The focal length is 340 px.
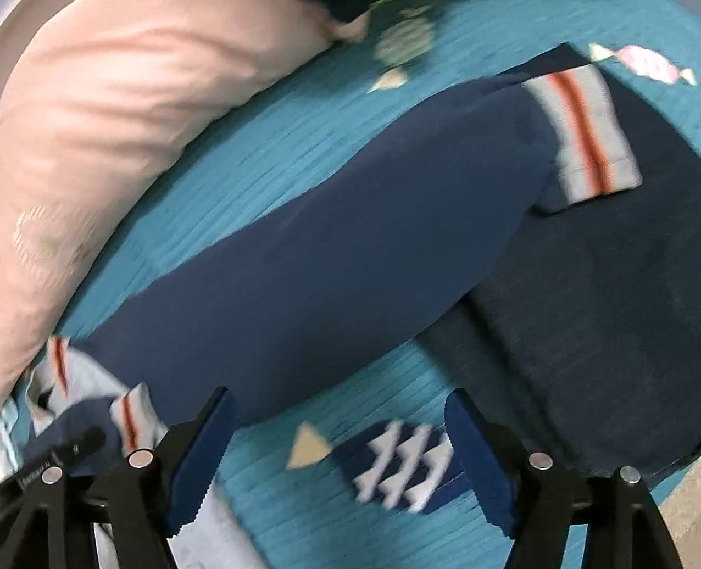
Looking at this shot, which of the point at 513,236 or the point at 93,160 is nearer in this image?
the point at 513,236

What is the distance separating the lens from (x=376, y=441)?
0.672 ft

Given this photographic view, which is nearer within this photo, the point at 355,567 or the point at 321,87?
the point at 355,567

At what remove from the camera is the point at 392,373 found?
212 mm

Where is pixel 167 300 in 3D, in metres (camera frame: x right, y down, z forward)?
(-0.176, 0.013, 0.289)

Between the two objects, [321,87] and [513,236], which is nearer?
[513,236]

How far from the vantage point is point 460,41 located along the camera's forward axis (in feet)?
0.87

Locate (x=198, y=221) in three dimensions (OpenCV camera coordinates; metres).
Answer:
(-0.152, -0.066, 0.310)

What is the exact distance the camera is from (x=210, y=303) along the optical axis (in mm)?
267

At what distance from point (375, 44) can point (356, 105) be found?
0.10 metres

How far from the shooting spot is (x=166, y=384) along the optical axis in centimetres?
27.1

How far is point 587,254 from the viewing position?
167 millimetres

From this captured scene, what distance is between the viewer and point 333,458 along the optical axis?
210 millimetres

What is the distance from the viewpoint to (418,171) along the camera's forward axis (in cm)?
19.7

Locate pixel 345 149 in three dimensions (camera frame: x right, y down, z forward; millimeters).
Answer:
(-3, -117, 273)

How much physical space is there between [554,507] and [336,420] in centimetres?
17.9

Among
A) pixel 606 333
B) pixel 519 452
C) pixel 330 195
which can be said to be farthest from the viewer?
pixel 330 195

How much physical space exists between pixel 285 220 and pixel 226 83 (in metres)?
0.17

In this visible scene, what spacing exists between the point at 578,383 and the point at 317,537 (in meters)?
0.21

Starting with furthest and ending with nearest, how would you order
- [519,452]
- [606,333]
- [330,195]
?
[330,195]
[606,333]
[519,452]

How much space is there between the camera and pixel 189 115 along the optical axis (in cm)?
28.5

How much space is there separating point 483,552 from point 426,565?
4.2 centimetres

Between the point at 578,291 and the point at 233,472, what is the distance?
0.925 feet
